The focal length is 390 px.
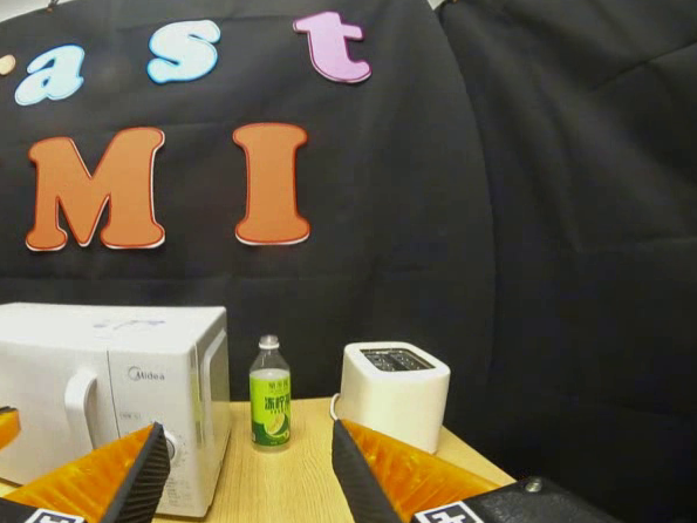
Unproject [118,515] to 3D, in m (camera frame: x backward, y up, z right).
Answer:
(-0.066, -0.084, -0.057)

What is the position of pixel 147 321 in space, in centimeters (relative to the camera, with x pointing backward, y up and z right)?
(-40.4, -8.7, -24.4)

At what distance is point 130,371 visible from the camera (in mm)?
273

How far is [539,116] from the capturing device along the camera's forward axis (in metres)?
0.743

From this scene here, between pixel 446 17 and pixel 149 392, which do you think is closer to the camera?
pixel 149 392

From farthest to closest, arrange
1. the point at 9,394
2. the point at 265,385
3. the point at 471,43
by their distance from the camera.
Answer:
1. the point at 471,43
2. the point at 265,385
3. the point at 9,394

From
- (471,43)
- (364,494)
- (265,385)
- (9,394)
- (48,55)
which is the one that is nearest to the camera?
(364,494)

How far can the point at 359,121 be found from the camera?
81.1 cm

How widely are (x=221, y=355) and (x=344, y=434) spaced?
0.394m

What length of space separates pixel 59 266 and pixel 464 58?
123.9 cm

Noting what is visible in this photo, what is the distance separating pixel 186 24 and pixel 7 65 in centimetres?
53.3

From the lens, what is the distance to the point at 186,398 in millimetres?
285

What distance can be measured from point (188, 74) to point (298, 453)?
91.5cm

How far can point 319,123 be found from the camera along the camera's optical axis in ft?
2.586

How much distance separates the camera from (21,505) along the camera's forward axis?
4.7cm

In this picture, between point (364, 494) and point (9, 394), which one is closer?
point (364, 494)

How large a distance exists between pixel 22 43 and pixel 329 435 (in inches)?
52.89

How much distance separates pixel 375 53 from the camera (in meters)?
0.836

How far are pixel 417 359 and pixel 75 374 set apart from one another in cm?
43.7

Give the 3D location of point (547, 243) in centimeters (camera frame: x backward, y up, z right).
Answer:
(-75.2, 4.4, 46.0)

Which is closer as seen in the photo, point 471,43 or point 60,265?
point 60,265

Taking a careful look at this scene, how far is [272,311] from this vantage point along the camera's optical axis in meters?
0.754

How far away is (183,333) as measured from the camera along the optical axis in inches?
13.58
